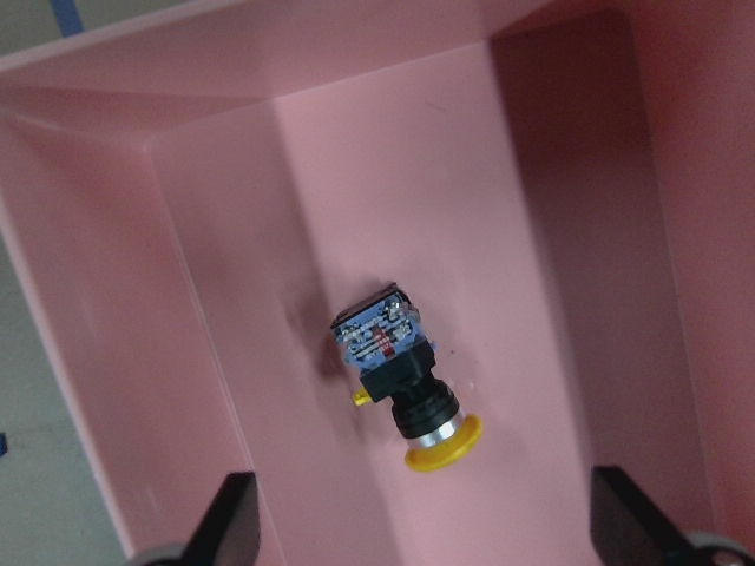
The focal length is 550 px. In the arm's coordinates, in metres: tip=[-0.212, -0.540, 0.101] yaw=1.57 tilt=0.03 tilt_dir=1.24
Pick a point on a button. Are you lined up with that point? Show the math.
Button: pixel (402, 376)
Going straight down, the gripper lands at: (404, 401)
Error right in the picture ≈ -0.001 m
Error up in the picture ≈ 0.011 m
Picture right, in the arm's axes = (cos(yaw), sin(yaw)) = (cos(1.57), sin(1.57)) = (0.001, 1.000)
Picture up, in the arm's axes = (-sin(yaw), cos(yaw)) = (-1.000, 0.001)
Move = error right * picture right + error up * picture up = -0.001 * (0.001, 1.000) + 0.011 * (-1.000, 0.001) = (-0.011, -0.001) m
Goal = tip + move = (-0.212, -0.540) + (-0.011, -0.001) = (-0.223, -0.541) m
Distance to move = sqrt((-0.011)^2 + (-0.001)^2) = 0.011 m
Lined up (within 0.02 m)? 0.011 < 0.02, so yes
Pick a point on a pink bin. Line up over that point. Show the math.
Pink bin: pixel (176, 296)
Going straight down, the gripper lands at: (404, 401)
Error right in the picture ≈ -0.098 m
Error up in the picture ≈ 0.045 m
Picture right, in the arm's axes = (cos(yaw), sin(yaw)) = (cos(1.57), sin(1.57)) = (0.001, 1.000)
Picture up, in the arm's axes = (-sin(yaw), cos(yaw)) = (-1.000, 0.001)
Move = error right * picture right + error up * picture up = -0.098 * (0.001, 1.000) + 0.045 * (-1.000, 0.001) = (-0.045, -0.098) m
Goal = tip + move = (-0.212, -0.540) + (-0.045, -0.098) = (-0.257, -0.638) m
Distance to move = sqrt((-0.045)^2 + (-0.098)^2) = 0.108 m
Already lined up (within 0.02 m)? 0.108 >= 0.02, so no
